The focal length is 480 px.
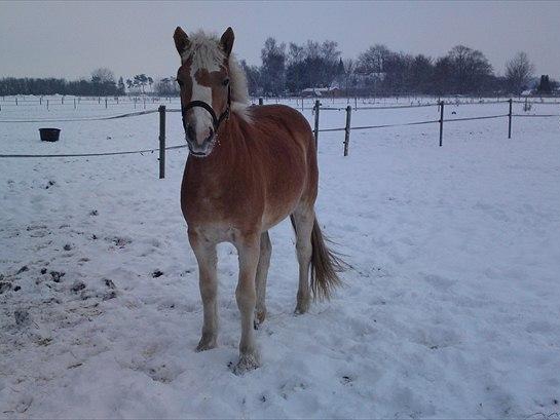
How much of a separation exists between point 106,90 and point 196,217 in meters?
76.0

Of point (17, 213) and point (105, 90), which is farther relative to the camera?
point (105, 90)

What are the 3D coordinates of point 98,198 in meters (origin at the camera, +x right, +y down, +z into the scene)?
(-2.79, -0.17, 7.17)

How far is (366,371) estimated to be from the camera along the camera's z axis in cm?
297

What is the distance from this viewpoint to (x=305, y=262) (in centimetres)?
400

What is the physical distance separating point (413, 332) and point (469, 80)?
247 ft

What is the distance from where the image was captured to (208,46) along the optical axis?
2601mm

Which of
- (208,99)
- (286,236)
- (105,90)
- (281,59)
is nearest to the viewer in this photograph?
(208,99)

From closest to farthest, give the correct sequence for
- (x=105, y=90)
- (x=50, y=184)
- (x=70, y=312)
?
(x=70, y=312), (x=50, y=184), (x=105, y=90)

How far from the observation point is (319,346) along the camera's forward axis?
10.7 ft

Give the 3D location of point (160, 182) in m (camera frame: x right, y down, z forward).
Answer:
(-2.17, -0.51, 8.57)

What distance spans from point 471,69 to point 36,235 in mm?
78871

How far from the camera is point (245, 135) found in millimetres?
3141

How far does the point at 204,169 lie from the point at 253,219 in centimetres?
42

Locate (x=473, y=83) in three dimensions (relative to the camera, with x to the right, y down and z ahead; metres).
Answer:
(28.04, -18.40, 70.71)

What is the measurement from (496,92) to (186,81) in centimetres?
7316

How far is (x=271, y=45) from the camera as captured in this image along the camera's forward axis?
7446 centimetres

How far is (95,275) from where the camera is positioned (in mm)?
4285

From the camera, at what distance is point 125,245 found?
17.0 feet

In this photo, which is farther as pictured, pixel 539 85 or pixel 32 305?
pixel 539 85

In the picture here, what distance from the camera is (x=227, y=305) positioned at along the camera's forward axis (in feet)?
12.8

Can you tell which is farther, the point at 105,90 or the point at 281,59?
the point at 105,90

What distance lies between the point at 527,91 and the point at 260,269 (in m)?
85.7
